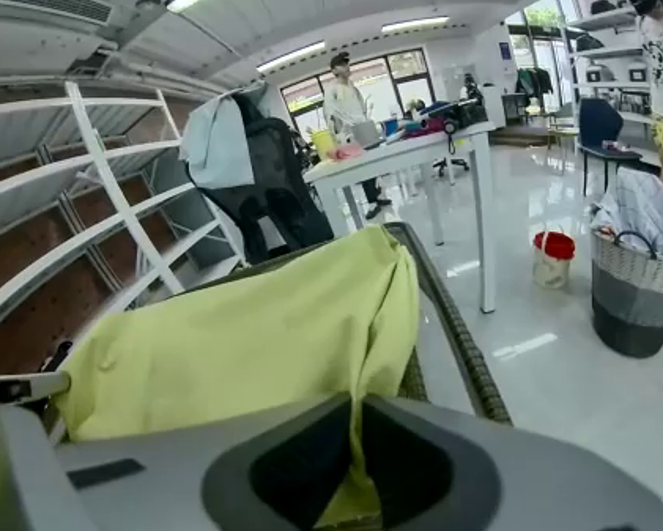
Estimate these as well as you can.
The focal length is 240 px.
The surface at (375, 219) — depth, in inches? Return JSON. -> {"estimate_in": 93.7}
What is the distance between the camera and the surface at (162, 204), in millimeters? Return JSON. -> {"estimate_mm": 2210}
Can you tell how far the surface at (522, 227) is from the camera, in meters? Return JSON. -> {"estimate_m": 1.316}
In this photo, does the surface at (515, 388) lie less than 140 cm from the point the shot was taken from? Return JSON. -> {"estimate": true}
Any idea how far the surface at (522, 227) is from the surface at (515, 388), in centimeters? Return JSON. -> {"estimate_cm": 121.4}
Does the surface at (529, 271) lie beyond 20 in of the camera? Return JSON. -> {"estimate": true}
